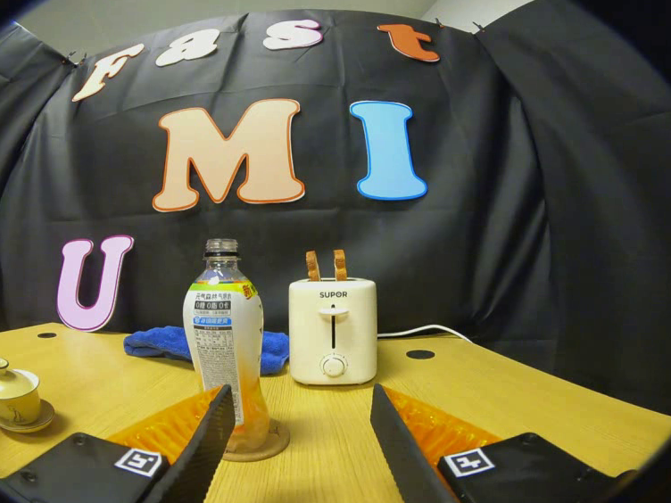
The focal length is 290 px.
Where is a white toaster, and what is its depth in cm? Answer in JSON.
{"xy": [330, 304], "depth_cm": 39.6}
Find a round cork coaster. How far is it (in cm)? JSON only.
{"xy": [275, 445], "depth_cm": 23.8}
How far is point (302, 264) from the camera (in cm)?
67.0
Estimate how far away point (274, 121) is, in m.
0.663
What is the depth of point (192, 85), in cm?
64.3
